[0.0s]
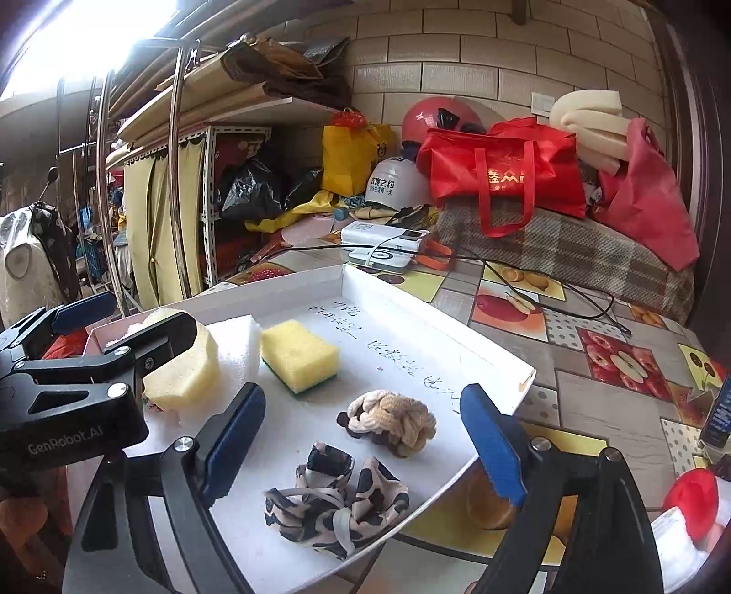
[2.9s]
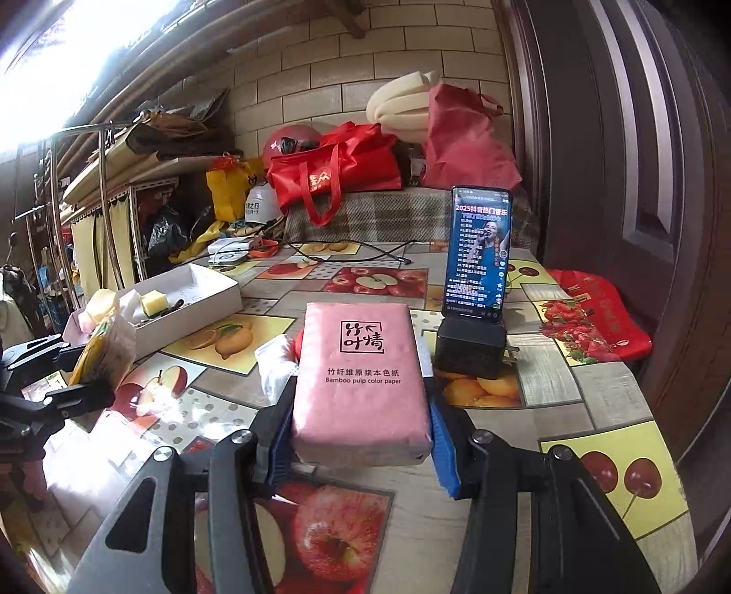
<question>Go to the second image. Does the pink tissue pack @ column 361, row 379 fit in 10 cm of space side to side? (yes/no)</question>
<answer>yes</answer>
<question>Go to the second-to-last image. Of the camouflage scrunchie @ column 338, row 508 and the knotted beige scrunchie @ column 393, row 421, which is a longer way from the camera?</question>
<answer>knotted beige scrunchie</answer>
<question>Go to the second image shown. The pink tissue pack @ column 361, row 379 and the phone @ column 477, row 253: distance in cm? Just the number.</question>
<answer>25.6</answer>
